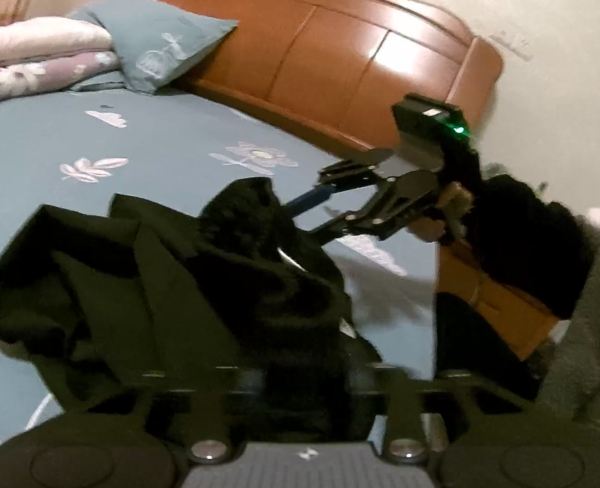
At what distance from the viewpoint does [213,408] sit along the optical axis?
0.07 meters

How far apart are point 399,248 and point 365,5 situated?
86.4cm

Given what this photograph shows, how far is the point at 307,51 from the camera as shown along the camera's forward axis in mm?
953

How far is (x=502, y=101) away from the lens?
2.988ft

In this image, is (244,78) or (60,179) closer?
(60,179)

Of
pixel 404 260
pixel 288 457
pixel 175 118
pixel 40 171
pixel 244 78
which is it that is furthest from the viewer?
pixel 244 78

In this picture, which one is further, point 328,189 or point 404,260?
point 404,260

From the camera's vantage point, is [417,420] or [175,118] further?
[175,118]

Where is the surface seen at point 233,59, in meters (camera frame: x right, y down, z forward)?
(-0.226, -0.633, 1.008)

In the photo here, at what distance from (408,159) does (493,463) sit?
0.34 meters

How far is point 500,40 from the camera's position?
33.40 inches

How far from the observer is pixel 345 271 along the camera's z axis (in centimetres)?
44.2

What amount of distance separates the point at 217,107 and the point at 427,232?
2.808ft

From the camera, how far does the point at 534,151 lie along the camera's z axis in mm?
914

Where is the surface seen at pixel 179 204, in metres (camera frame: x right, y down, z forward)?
(-0.155, -0.053, 0.413)

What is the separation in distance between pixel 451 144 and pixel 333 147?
0.71 meters

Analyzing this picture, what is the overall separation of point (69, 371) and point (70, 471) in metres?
0.15

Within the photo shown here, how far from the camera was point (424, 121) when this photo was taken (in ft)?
1.02

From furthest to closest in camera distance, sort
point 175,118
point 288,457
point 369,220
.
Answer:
point 175,118, point 369,220, point 288,457

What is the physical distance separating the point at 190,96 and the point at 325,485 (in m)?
1.19

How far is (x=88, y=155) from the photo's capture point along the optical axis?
1.425 feet

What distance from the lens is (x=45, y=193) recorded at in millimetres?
314

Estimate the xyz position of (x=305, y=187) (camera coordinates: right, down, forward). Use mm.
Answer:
(11, -112, 656)
